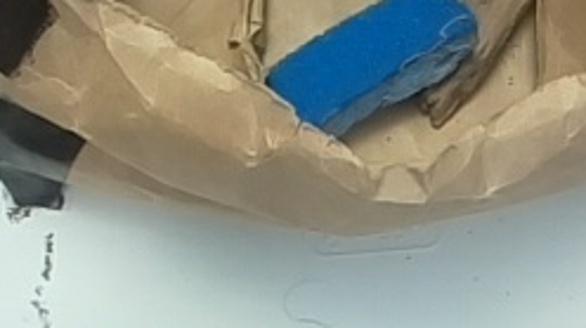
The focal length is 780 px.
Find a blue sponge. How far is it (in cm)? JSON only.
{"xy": [393, 50], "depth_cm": 25.6}
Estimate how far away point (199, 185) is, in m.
0.176
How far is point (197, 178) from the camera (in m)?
0.175
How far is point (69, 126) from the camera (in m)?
0.177
